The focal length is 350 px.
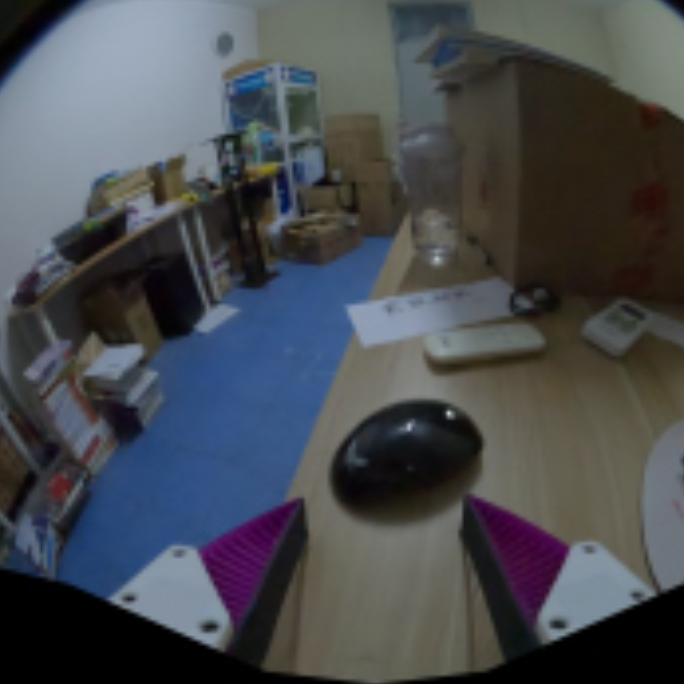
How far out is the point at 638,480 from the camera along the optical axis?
0.164 metres

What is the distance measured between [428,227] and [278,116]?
3.048m

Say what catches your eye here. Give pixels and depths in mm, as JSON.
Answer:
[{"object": "blue floor", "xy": [211, 405], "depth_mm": 1456}, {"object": "black computer mouse", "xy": [409, 452], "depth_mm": 202}, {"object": "light wooden table", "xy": [567, 425], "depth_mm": 225}, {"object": "large cardboard box", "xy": [587, 168], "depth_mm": 293}, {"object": "white keyboard", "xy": [484, 342], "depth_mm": 309}]

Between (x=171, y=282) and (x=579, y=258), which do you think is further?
(x=171, y=282)

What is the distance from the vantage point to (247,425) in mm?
1332

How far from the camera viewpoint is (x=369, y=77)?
2848mm

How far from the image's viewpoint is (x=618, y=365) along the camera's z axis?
0.878 ft

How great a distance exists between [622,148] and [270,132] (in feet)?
10.687

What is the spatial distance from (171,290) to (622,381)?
2.122 meters

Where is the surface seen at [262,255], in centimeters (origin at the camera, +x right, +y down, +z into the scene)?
(-61.4, -67.3, 256.6)

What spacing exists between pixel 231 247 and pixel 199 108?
4.745ft

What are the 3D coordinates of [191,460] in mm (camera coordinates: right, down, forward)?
(-594, 443, 1198)

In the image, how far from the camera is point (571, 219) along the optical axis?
1.105 ft

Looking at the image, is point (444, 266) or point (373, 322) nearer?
point (373, 322)

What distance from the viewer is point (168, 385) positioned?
162.8 cm

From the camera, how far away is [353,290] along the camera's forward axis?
220.9 cm

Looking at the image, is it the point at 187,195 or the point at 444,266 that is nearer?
the point at 444,266

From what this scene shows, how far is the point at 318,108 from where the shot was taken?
3.147 m
